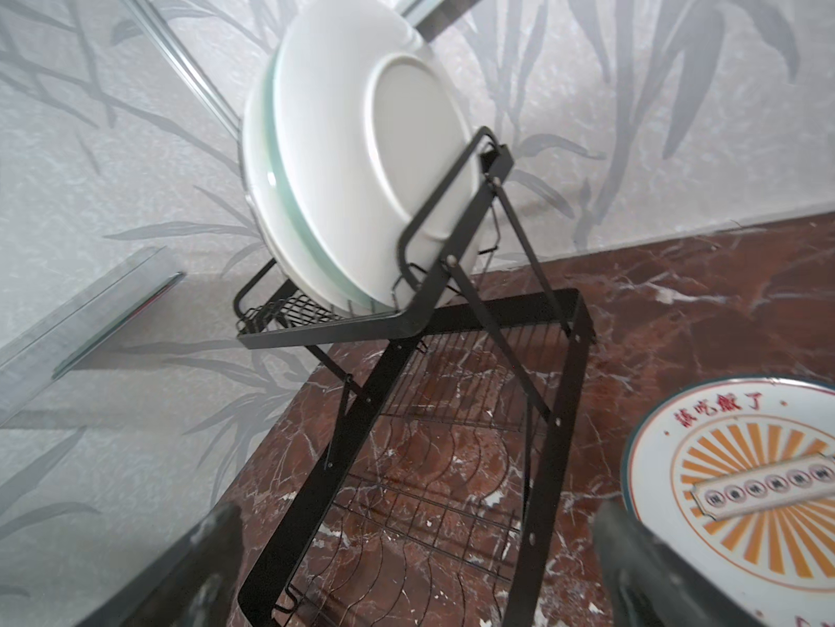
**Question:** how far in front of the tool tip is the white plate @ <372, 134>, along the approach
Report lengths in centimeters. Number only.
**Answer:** 16

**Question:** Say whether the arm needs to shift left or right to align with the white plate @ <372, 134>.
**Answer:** left

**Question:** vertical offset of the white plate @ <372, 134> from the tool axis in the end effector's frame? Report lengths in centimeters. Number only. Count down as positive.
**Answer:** -8

